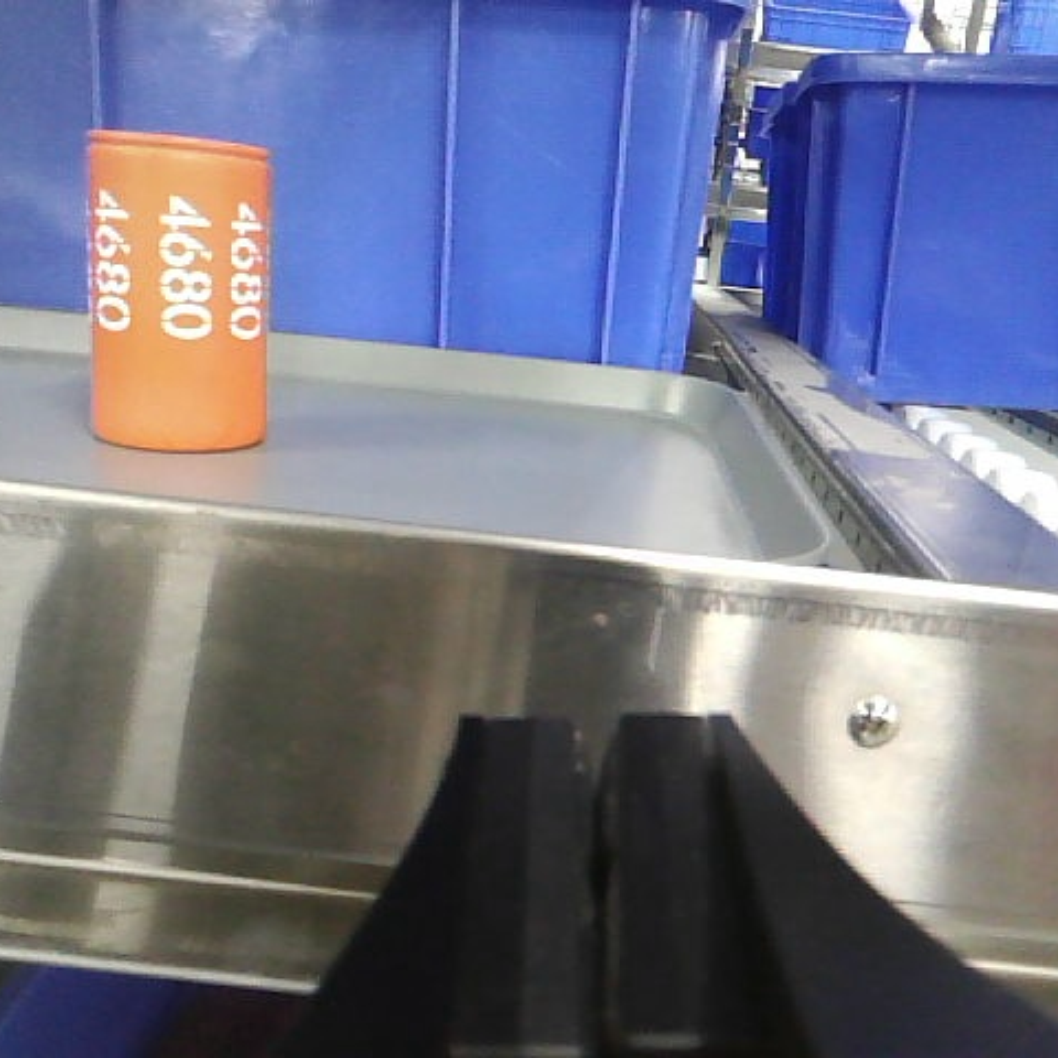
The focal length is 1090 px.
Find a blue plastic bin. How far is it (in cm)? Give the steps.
Location: (1041, 232)
Endpoints: (1035, 407), (1041, 57)
Size in the image = √((1041 − 1035)² + (407 − 57)²) = 350 px
Real size ≈ 17.4 cm
Distance = focal length × real size / size in the image = 1090 × 17.4 / 350 = 54.2 cm
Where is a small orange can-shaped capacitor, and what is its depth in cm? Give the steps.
Location: (179, 203)
Endpoints: (179, 137), (179, 450)
Size in the image = 450 − 137 = 313 px
Real size ≈ 8.0 cm
Distance = focal length × real size / size in the image = 1090 × 8.0 / 313 = 27.9 cm
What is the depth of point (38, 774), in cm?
20.7
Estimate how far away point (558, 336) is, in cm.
44.1
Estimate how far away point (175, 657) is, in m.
0.201
